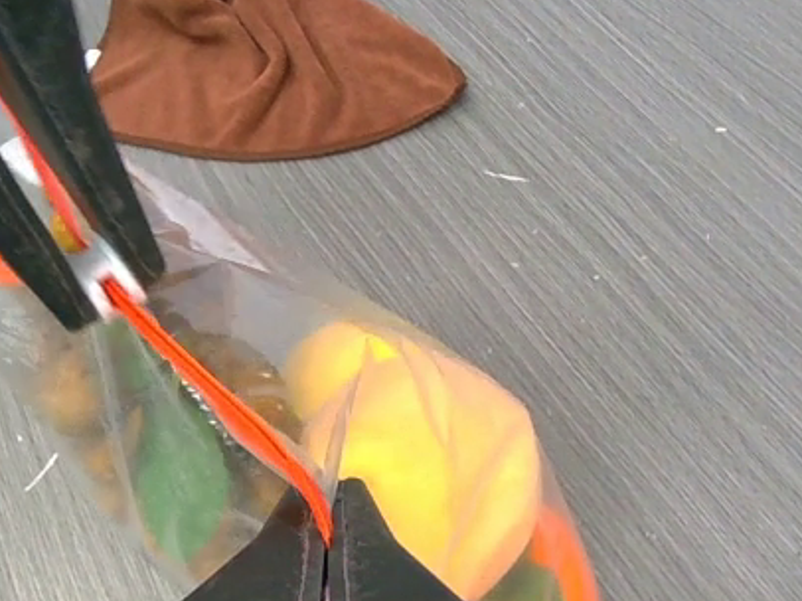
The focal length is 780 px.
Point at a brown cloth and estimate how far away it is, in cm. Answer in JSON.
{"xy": [238, 54], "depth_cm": 50.6}
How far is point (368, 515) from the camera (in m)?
0.119
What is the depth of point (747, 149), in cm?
42.7
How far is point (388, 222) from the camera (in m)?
0.439
